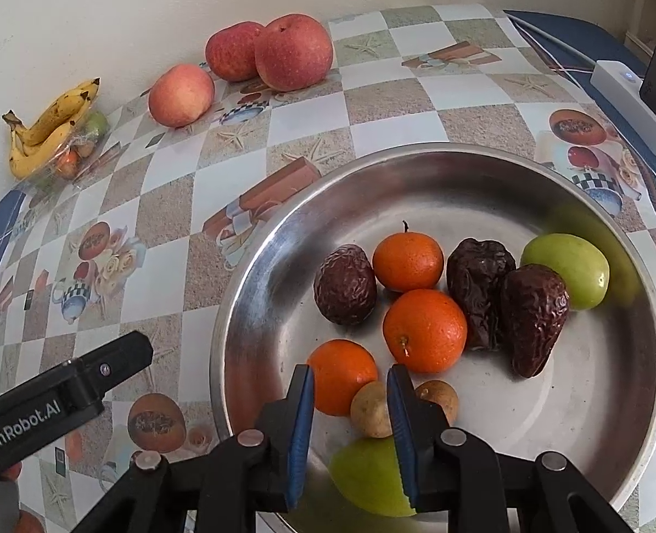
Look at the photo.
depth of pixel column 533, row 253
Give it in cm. About 14.5 centimeters.
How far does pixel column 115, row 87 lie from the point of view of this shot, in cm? About 39.3 centimeters.
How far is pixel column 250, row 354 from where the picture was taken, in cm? About 16.7 centimeters.
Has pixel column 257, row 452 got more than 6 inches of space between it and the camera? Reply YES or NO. NO.
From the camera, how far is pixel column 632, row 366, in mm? About 113 millimeters.
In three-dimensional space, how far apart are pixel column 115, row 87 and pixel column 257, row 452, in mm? About 558 millimeters.
